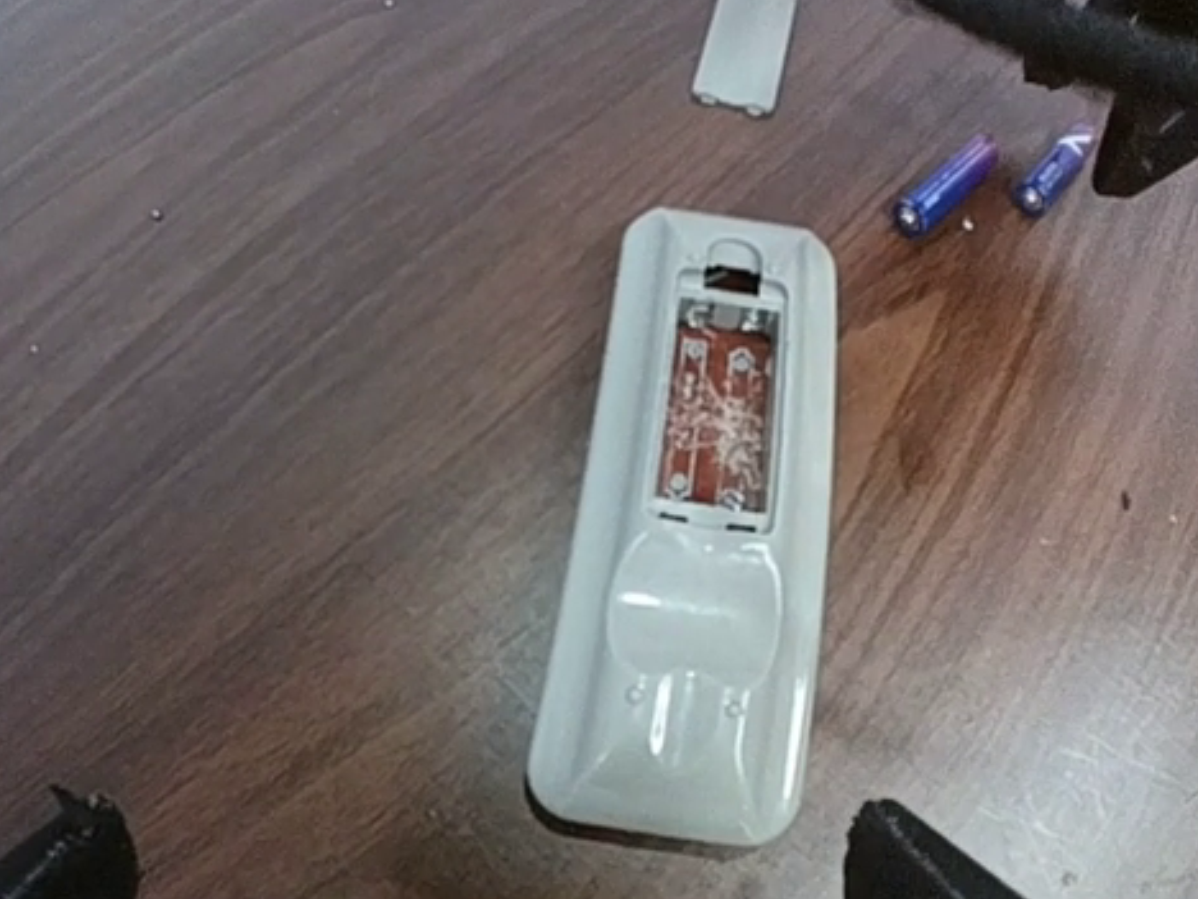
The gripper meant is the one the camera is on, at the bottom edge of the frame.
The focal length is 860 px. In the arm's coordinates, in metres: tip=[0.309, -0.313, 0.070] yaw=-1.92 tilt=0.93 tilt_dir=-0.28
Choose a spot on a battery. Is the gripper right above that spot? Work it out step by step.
Battery: at (922, 208)
Going straight down, the gripper lands at: (519, 857)
Offset right in the image ≈ 0.107 m
Offset up in the image ≈ 0.142 m
Image right, in the arm's axes = (cos(yaw), sin(yaw)) = (cos(-1.92), sin(-1.92)) = (-0.342, -0.940)
Image up, in the arm's axes = (-sin(yaw), cos(yaw)) = (0.940, -0.342)
Move = offset right × image right + offset up × image up = 0.107 × (-0.342, -0.940) + 0.142 × (0.940, -0.342) = (0.097, -0.149) m
New position = tip + move = (0.309, -0.313) + (0.097, -0.149) = (0.406, -0.462) m
Distance to move = √(0.097² + (-0.149)²) = 0.178 m
Lined up (within 0.02 m)? 0.178 ≥ 0.02, so no
